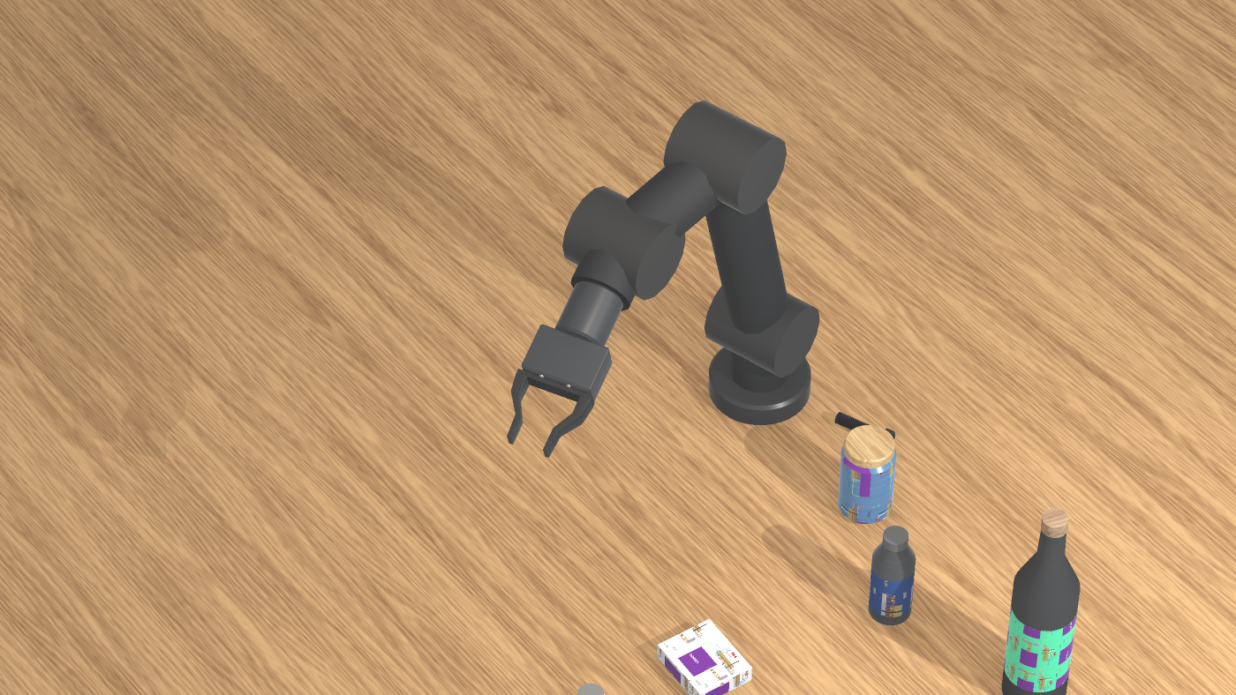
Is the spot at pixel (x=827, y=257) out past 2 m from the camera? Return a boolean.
true

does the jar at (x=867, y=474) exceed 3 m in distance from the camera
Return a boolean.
true

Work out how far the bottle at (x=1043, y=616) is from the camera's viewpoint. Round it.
approx. 4.5 m

